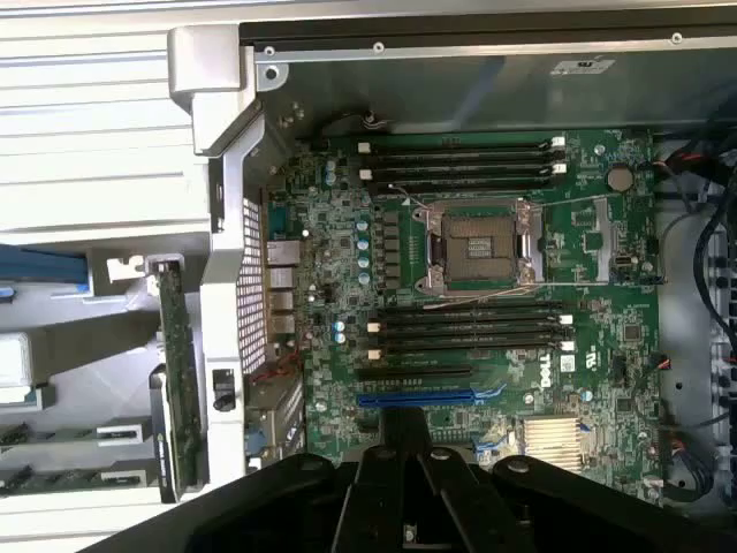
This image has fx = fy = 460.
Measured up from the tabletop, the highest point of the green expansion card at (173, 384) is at 0.072 metres.
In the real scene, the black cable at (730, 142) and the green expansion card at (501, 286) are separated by 0.202 metres, point to point.
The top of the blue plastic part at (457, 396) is 0.016 metres above the tabletop.
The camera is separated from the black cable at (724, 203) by 0.331 metres.
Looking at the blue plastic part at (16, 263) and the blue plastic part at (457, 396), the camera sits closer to the blue plastic part at (16, 263).
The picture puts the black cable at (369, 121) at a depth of 0.328 metres.
